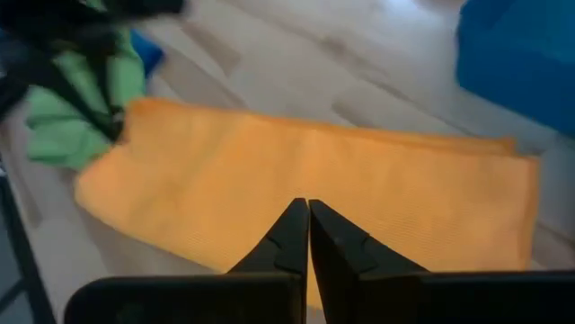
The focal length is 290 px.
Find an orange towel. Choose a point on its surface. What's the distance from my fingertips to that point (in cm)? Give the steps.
Where the fingertips would meet: pixel (316, 211), depth ≈ 10.9 cm
Orange towel: pixel (192, 187), depth ≈ 28.7 cm
Ahead = object depth − fingertip depth = 28.7 − 10.9 = 17.8 cm
Right of the fingertips ≈ -10.4 cm
Down from the fingertips ≈ 0.7 cm
Distance = √(ahead² + right² + down²) = √(17.8² + (-10.4)² + 0.7²) = 20.6 cm
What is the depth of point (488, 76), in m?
0.218
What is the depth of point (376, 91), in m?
0.269
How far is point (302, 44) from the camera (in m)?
0.322
